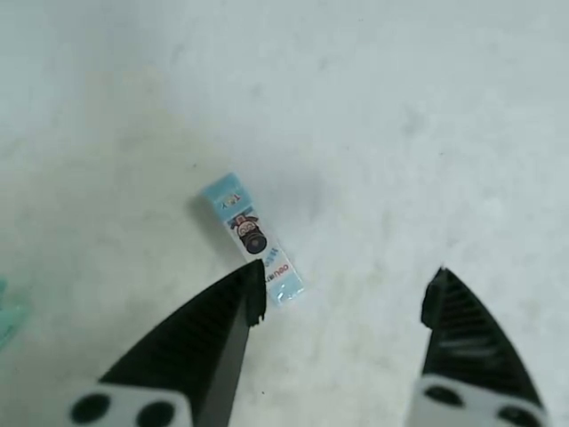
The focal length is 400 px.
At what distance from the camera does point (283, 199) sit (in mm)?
190

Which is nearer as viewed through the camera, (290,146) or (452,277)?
(452,277)

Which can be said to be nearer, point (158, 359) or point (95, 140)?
point (158, 359)

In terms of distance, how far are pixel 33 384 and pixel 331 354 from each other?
13.4 cm

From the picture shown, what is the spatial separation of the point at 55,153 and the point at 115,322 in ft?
0.28

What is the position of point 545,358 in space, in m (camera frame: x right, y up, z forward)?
(0.114, -0.066, 0.182)

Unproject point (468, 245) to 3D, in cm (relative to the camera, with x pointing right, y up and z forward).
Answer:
(8.2, -1.5, 18.8)

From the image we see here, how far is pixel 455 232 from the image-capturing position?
0.620 feet

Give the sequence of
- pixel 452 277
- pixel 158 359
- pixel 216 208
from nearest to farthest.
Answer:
pixel 158 359 < pixel 452 277 < pixel 216 208

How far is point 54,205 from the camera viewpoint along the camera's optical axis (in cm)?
18.9

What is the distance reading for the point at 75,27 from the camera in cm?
20.1

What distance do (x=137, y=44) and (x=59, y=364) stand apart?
0.15 meters

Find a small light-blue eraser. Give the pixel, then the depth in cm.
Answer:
[253,241], 17.1 cm

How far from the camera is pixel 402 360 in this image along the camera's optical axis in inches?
7.15

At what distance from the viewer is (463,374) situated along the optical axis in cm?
8.3

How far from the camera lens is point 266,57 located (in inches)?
7.84

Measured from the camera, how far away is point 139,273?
0.18m

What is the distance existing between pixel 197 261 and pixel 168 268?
1.4cm
